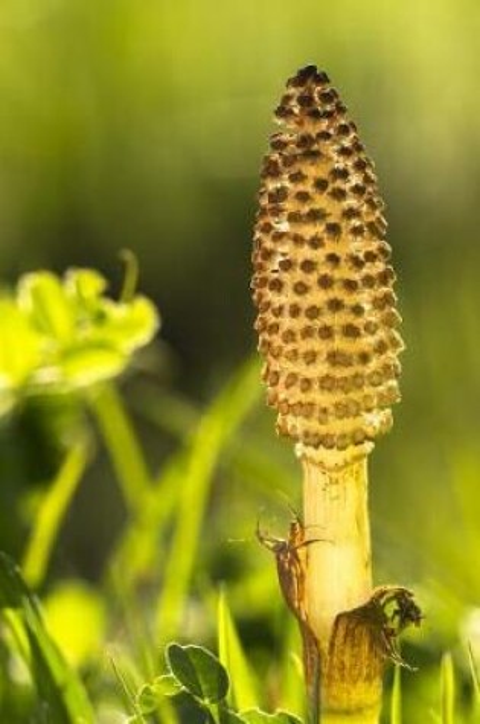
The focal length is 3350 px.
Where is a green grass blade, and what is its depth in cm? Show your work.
Position in the image: (198, 493)
Endpoints: (159, 636), (250, 362)
Size in the image = sqrt((250 - 159)**2 + (636 - 362)**2) = 289 px
Physical size ~ 2.8 cm
Depth = focal length * physical size / size in the image = 3350 * 2.8 / 289 = 32.5 cm
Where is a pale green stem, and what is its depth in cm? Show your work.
Position in the image: (54, 514)
Endpoints: (28, 581), (83, 439)
Size in the image = sqrt((83 - 28)**2 + (581 - 439)**2) = 152 px
Physical size ~ 1.5 cm
Depth = focal length * physical size / size in the image = 3350 * 1.5 / 152 = 33.1 cm
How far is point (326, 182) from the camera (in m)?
0.250
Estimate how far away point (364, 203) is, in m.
0.251
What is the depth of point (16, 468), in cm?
34.9
